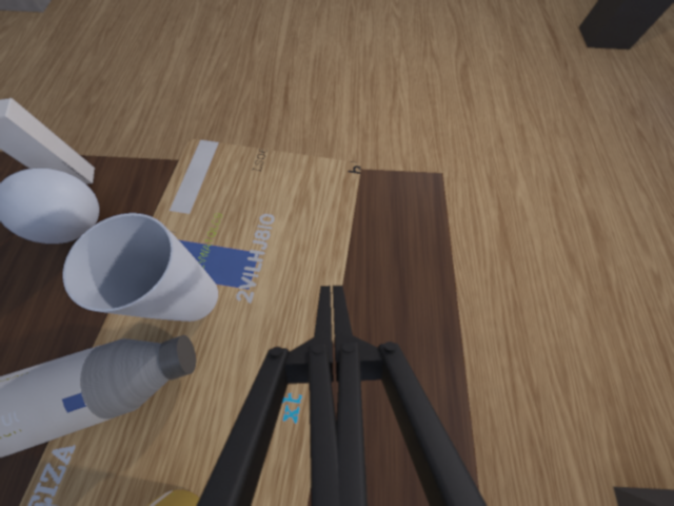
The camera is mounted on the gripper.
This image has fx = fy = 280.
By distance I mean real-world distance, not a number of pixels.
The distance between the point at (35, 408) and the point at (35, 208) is 15.3 centimetres.
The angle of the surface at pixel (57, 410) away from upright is 62 degrees.
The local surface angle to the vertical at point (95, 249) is 4 degrees.
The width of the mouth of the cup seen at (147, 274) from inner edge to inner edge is 6.0 centimetres.
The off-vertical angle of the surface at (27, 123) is 0 degrees.
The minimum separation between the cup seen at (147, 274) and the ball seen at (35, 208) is 9.0 centimetres.
